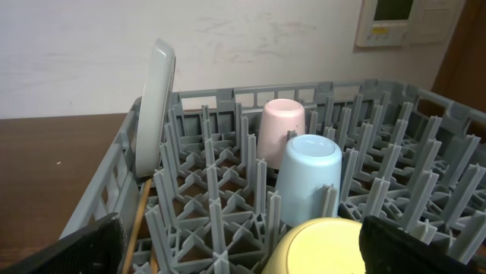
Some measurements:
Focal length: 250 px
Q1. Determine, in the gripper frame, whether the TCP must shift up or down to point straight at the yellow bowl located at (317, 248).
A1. down

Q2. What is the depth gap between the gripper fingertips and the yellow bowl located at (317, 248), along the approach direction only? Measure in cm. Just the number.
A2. 5.3

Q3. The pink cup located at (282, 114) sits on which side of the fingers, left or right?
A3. right

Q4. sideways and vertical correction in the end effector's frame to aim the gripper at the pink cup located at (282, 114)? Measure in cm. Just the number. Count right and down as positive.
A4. [+5.4, +3.9]

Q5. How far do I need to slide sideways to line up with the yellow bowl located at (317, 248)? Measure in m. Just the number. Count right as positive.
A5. +0.054

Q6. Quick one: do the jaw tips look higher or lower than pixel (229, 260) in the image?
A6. higher

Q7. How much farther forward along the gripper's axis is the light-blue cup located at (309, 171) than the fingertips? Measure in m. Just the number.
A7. 0.129

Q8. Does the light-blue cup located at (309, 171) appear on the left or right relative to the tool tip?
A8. right

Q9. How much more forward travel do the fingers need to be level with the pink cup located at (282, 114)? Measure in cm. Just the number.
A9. 23.8

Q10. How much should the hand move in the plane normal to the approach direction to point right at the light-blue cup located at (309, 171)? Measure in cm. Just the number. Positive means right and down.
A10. [+6.5, +5.8]

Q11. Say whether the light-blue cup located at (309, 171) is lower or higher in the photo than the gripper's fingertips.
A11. higher

